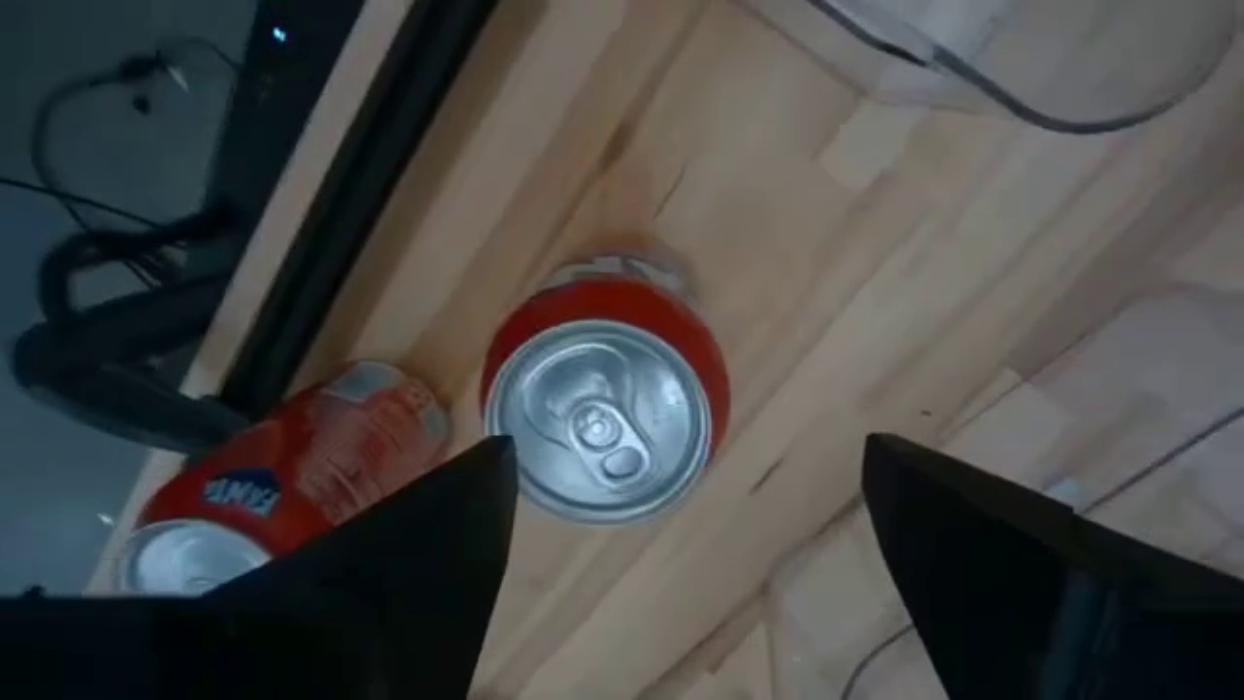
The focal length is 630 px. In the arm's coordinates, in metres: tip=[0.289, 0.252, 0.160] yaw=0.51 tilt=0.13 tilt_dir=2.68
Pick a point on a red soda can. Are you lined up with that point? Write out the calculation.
Red soda can: pixel (352, 440)
Spot straight below the gripper: (682, 386)
Gap right in the image ≈ -0.112 m
Gap up in the image ≈ -0.035 m
Image right, in the arm's axes = (cos(yaw), sin(yaw)) = (cos(0.51), sin(0.51)) = (0.873, 0.488)
Image up, in the arm's axes = (-sin(yaw), cos(yaw)) = (-0.488, 0.873)
Move = gap right × image right + gap up × image up = -0.112 × (0.873, 0.488) + (-0.035) × (-0.488, 0.873) = (-0.081, -0.085) m
Target = tip + move = (0.289, 0.252) + (-0.081, -0.085) = (0.208, 0.167) m
Length of the move = √((-0.081)² + (-0.085)²) = 0.117 m
Lined up (within 0.02 m)? 0.117 ≥ 0.02, so no
